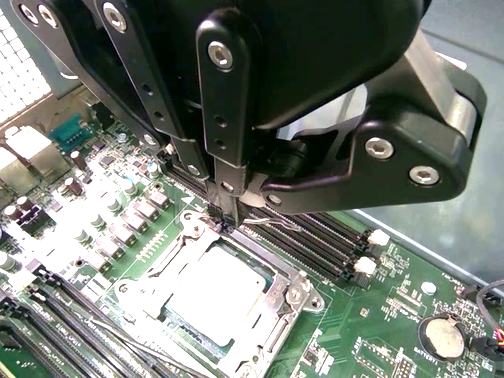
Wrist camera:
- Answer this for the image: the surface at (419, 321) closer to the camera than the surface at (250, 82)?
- No.
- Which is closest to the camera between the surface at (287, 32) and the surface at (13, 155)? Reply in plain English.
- The surface at (287, 32) is closest.
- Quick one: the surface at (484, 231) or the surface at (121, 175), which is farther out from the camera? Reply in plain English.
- That would be the surface at (121, 175).
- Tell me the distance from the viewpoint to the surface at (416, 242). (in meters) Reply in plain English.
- 0.192 metres or so.
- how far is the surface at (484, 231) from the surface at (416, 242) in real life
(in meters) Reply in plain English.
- 0.036 metres
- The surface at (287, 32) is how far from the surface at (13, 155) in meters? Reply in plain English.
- That's roughly 0.196 metres.
